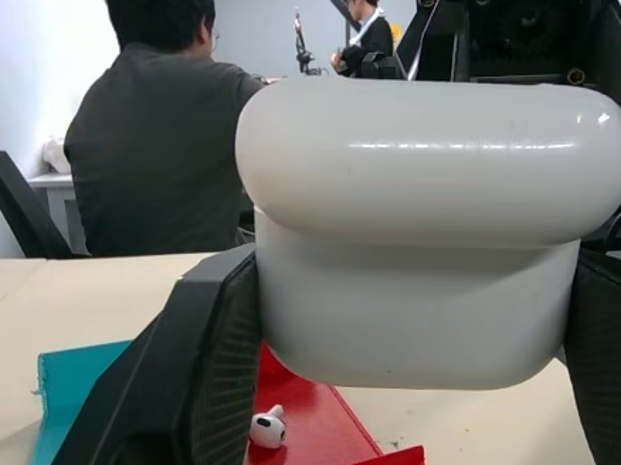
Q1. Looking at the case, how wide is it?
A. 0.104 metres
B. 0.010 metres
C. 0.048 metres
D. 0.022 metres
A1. C

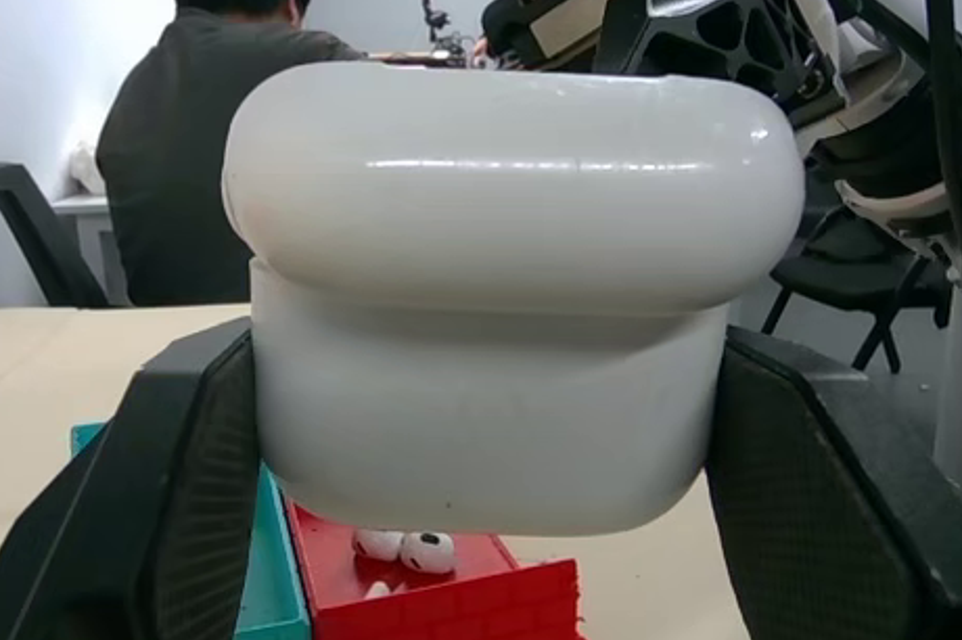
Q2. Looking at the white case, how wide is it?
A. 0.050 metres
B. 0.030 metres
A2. A

